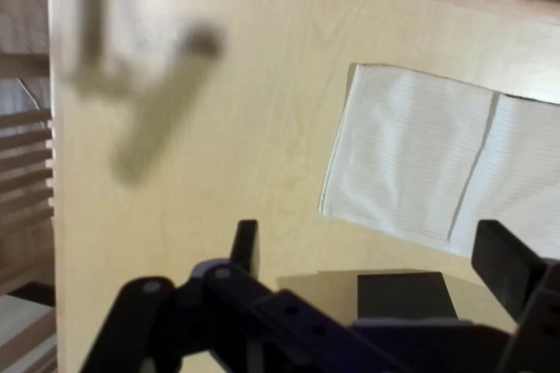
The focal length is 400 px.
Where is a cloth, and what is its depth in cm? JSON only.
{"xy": [457, 154], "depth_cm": 50.0}
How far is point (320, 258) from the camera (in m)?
0.600
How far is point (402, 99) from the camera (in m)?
0.491
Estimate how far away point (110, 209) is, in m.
0.642
